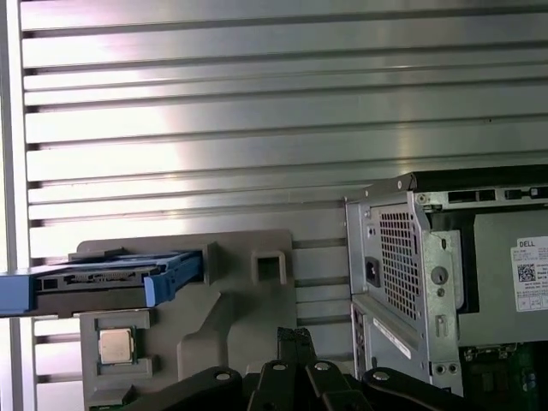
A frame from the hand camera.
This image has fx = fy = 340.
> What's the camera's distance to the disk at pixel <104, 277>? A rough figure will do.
8 inches.
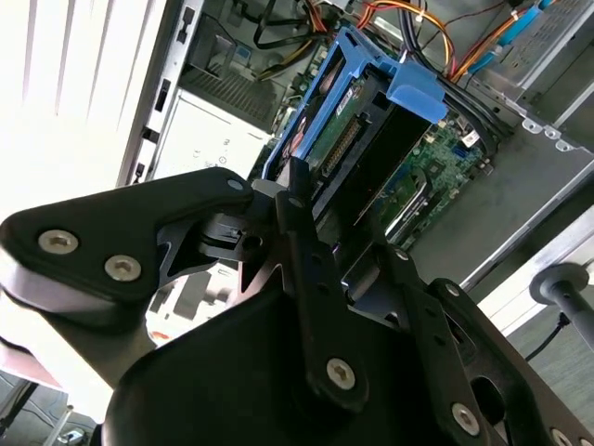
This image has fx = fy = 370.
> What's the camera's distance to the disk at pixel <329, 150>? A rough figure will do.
6 inches.
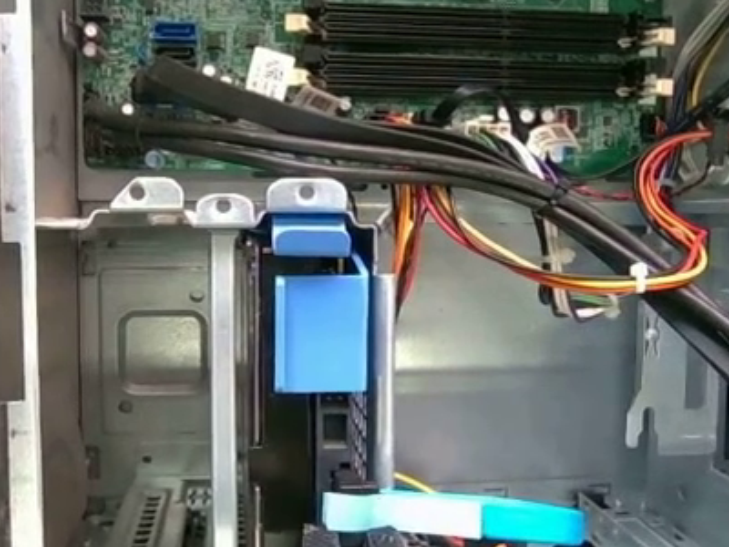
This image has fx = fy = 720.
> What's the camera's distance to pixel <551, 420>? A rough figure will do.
14 inches.
